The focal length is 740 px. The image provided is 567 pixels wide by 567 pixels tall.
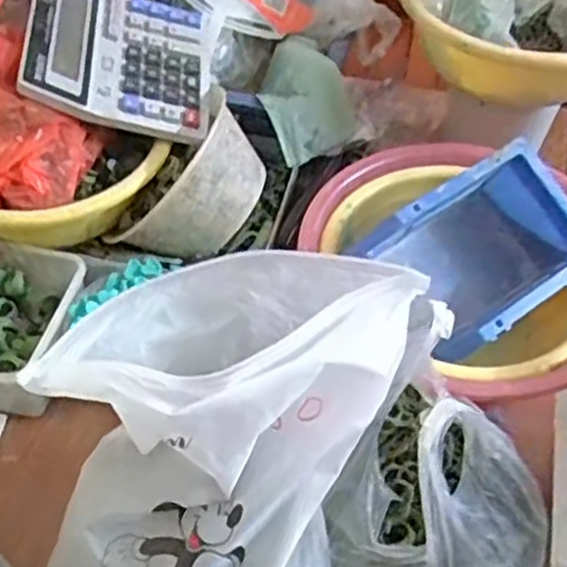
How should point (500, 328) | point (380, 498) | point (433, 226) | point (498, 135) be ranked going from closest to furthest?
point (380, 498) < point (500, 328) < point (433, 226) < point (498, 135)

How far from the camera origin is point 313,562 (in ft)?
1.401

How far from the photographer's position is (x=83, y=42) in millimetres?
649

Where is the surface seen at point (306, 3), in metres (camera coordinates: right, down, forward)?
(0.023, -0.293, 0.796)

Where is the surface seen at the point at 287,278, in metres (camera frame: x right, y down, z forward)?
(0.002, -0.003, 0.432)

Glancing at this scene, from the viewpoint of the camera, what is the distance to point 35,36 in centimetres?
61.8

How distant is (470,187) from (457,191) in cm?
1.4

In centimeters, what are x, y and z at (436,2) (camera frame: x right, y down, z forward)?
(13.3, -24.4, 66.7)

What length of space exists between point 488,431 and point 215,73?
47.7 centimetres

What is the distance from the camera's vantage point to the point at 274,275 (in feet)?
1.427

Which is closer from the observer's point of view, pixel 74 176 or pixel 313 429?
pixel 313 429

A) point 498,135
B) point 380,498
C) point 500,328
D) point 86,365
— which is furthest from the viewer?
point 498,135

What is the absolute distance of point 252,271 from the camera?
17.07 inches

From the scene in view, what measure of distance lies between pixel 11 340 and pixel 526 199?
0.455 m

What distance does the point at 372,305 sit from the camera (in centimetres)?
39.2

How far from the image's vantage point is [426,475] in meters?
0.398

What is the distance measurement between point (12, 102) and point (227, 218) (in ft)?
0.649

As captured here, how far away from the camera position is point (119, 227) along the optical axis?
0.657 m

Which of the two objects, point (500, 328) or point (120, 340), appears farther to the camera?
point (500, 328)

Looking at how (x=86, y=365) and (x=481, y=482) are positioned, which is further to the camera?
(x=481, y=482)

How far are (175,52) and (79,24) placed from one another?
3.43 inches

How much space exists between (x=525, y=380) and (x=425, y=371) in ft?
0.283

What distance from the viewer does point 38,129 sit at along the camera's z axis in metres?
0.599
